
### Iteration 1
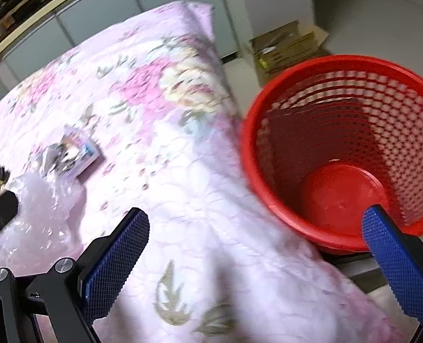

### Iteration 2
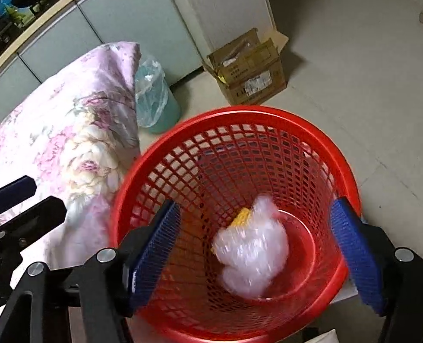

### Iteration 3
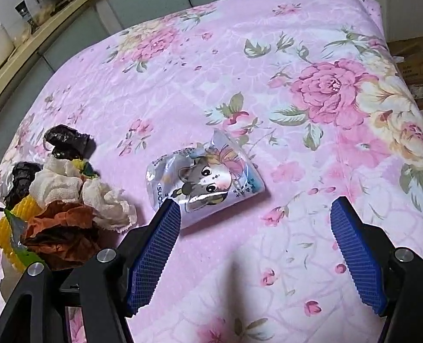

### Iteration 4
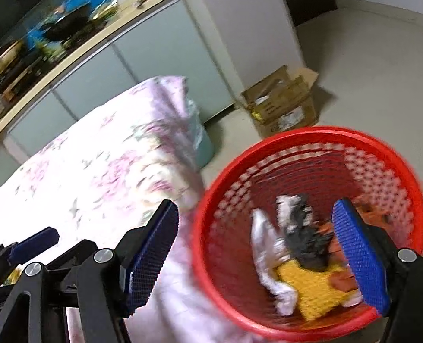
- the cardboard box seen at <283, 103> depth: 102.4 cm.
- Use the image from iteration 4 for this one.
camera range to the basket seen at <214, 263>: 23.5 cm.
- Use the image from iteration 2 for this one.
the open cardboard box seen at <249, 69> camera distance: 97.7 cm.
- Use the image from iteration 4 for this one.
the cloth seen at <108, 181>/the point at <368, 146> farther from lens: The cloth seen at <108, 181>.
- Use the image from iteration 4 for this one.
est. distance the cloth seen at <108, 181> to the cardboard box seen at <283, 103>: 86.0 cm.
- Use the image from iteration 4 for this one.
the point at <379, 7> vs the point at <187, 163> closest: The point at <187, 163>.
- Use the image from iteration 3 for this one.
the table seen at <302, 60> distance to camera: 23.4 cm.
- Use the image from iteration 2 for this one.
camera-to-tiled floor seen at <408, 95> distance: 83.5 cm.
